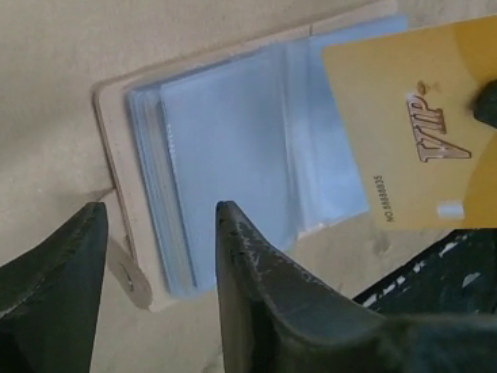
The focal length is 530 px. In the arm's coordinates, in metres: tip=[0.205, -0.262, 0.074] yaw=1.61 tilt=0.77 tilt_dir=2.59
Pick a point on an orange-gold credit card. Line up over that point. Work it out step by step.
Orange-gold credit card: at (436, 170)
Going straight down, the gripper lands at: (89, 158)
Offset right in the image ≈ 0.091 m
Offset up in the image ≈ 0.003 m
Image right, in the arm's axes = (cos(yaw), sin(yaw)) = (cos(1.61), sin(1.61)) = (-0.039, 0.999)
Image up, in the arm's axes = (-sin(yaw), cos(yaw)) = (-0.999, -0.039)
Move = offset right · image right + offset up · image up = 0.091 · (-0.039, 0.999) + 0.003 · (-0.999, -0.039) = (-0.007, 0.091) m
Target = tip + move = (0.205, -0.262) + (-0.007, 0.091) = (0.198, -0.171) m
Length of the move = √((-0.007)² + 0.091²) = 0.091 m
Lined up to begin with (within 0.02 m)? 0.091 ≥ 0.02, so no
